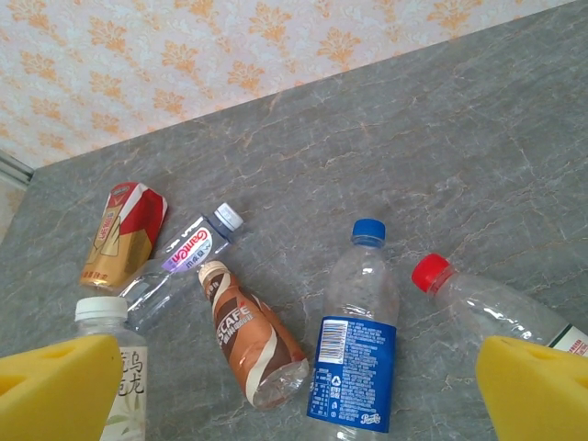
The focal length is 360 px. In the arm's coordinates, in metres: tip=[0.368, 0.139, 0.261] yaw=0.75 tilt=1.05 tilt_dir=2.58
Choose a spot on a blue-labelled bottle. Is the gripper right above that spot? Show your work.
Blue-labelled bottle: at (358, 340)
Spot straight below the gripper: (422, 406)
Offset right in the image ≈ -0.033 m
Offset up in the image ≈ 0.043 m
Image right, in the arm's axes = (cos(yaw), sin(yaw)) = (cos(0.75), sin(0.75)) = (0.732, 0.682)
Image up, in the arm's axes = (-sin(yaw), cos(yaw)) = (-0.682, 0.732)
Move = offset right × image right + offset up × image up = -0.033 × (0.732, 0.682) + 0.043 × (-0.682, 0.732) = (-0.053, 0.009) m
Goal = tip + move = (0.368, 0.139) + (-0.053, 0.009) = (0.315, 0.148) m
Length of the move = √((-0.053)² + 0.009²) = 0.054 m
Lined up (within 0.02 m)? 0.054 ≥ 0.02, so no
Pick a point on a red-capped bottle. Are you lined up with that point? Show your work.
Red-capped bottle: at (487, 308)
Spot straight below the gripper: (422, 406)
Offset right in the image ≈ 0.063 m
Offset up in the image ≈ 0.062 m
Image right, in the arm's axes = (cos(yaw), sin(yaw)) = (cos(0.75), sin(0.75)) = (0.732, 0.682)
Image up, in the arm's axes = (-sin(yaw), cos(yaw)) = (-0.682, 0.732)
Move = offset right × image right + offset up × image up = 0.063 × (0.732, 0.682) + 0.062 × (-0.682, 0.732) = (0.004, 0.088) m
Goal = tip + move = (0.368, 0.139) + (0.004, 0.088) = (0.372, 0.227) m
Length of the move = √(0.004² + 0.088²) = 0.088 m
Lined up (within 0.02 m)? 0.088 ≥ 0.02, so no
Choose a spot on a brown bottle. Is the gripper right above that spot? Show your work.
Brown bottle: at (248, 335)
Spot straight below the gripper: (422, 406)
Offset right in the image ≈ -0.127 m
Offset up in the image ≈ 0.054 m
Image right, in the arm's axes = (cos(yaw), sin(yaw)) = (cos(0.75), sin(0.75)) = (0.732, 0.682)
Image up, in the arm's axes = (-sin(yaw), cos(yaw)) = (-0.682, 0.732)
Move = offset right × image right + offset up × image up = -0.127 × (0.732, 0.682) + 0.054 × (-0.682, 0.732) = (-0.130, -0.047) m
Goal = tip + move = (0.368, 0.139) + (-0.130, -0.047) = (0.238, 0.092) m
Length of the move = √((-0.130)² + (-0.047)²) = 0.138 m
Lined up (within 0.02 m)? 0.138 ≥ 0.02, so no
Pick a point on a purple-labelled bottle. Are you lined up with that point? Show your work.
Purple-labelled bottle: at (184, 257)
Spot straight below the gripper: (422, 406)
Offset right in the image ≈ -0.219 m
Offset up in the image ≈ 0.146 m
Image right, in the arm's axes = (cos(yaw), sin(yaw)) = (cos(0.75), sin(0.75)) = (0.732, 0.682)
Image up, in the arm's axes = (-sin(yaw), cos(yaw)) = (-0.682, 0.732)
Move = offset right × image right + offset up × image up = -0.219 × (0.732, 0.682) + 0.146 × (-0.682, 0.732) = (-0.260, -0.042) m
Goal = tip + move = (0.368, 0.139) + (-0.260, -0.042) = (0.108, 0.097) m
Length of the move = √((-0.260)² + (-0.042)²) = 0.263 m
Lined up (within 0.02 m)? 0.263 ≥ 0.02, so no
